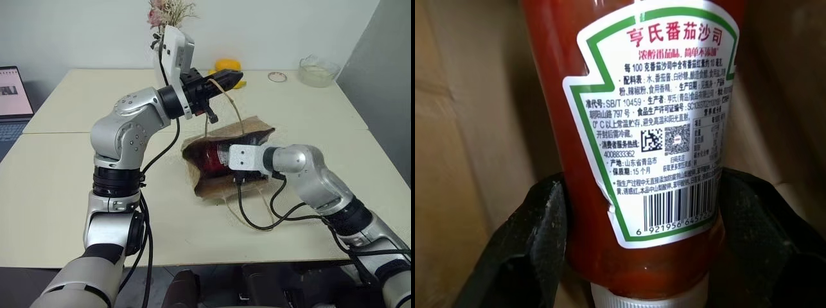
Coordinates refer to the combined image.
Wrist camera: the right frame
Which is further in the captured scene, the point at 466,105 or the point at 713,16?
the point at 466,105

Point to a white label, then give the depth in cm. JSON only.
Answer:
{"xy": [662, 128], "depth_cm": 6.4}

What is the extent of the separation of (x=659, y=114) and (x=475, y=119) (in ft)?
0.318

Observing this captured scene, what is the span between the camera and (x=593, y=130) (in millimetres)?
65

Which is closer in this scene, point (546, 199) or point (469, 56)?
point (546, 199)

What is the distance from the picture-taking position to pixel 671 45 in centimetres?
6.0

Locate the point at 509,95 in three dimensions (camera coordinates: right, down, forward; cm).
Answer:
(-5.7, -3.0, 13.0)

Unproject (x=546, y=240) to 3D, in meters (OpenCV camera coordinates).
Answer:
(-0.019, 0.023, 0.066)

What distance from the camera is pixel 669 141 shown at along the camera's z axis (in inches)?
2.58

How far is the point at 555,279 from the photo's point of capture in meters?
0.069

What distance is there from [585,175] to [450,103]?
0.285ft

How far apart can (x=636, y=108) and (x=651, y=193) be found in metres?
0.023

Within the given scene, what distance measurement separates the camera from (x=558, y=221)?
0.247 ft

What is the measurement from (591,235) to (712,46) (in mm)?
63

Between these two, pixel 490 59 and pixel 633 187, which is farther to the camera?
pixel 490 59

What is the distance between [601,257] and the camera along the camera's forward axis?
0.078 m

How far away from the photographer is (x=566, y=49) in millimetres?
62

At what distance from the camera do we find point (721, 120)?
0.072 metres
